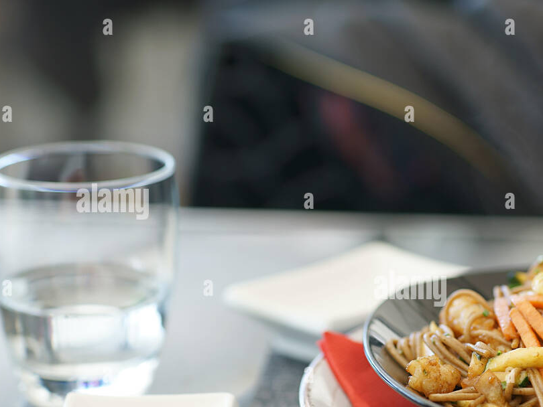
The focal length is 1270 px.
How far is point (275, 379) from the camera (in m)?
0.572
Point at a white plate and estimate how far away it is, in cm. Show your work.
Position in the image: (328, 300)
Edge pixels: (229, 304), (466, 268)
Span in the image = √((466 − 229)² + (304 − 268)²) = 240 px
Actual span ≈ 11.8 cm
Depth = focal length × actual span / span in the image = 1270 × 11.8 / 240 = 62.4 cm
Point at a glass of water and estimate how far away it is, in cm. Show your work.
Position in the image: (82, 264)
Edge pixels: (82, 144), (82, 389)
Span in the image = 389 − 144 = 245 px
Actual span ≈ 10.4 cm
Depth = focal length × actual span / span in the image = 1270 × 10.4 / 245 = 53.9 cm
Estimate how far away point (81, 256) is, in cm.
55.4
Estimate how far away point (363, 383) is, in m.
0.502
